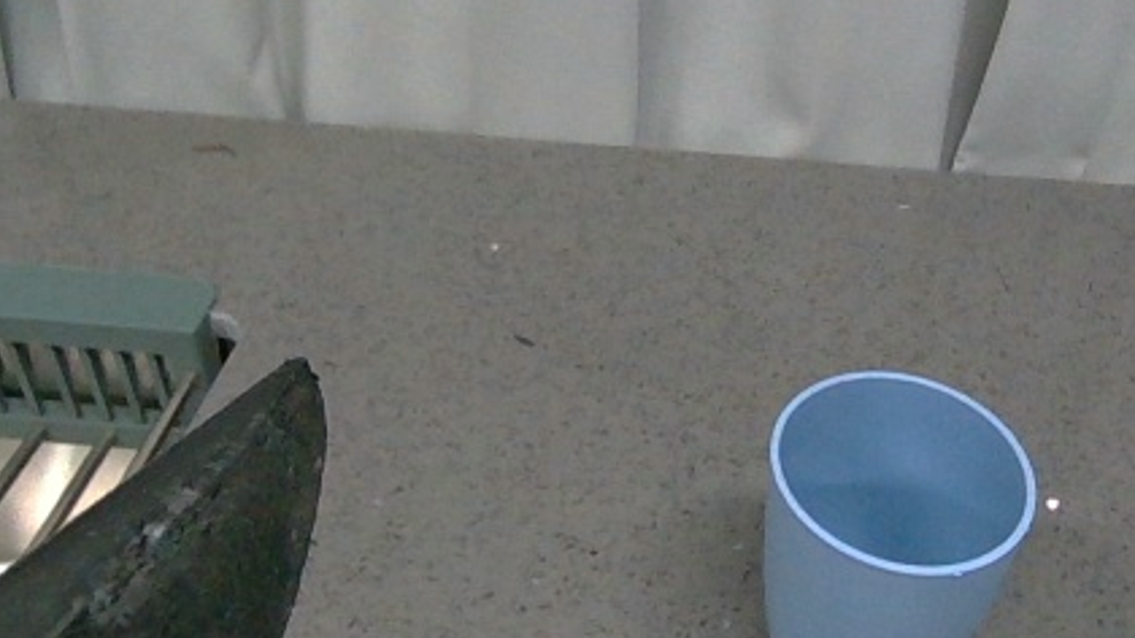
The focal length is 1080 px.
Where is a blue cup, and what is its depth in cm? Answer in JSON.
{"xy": [903, 496], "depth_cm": 37.5}
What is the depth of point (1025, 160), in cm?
66.3
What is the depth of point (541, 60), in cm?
63.4
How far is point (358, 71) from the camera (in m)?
0.649
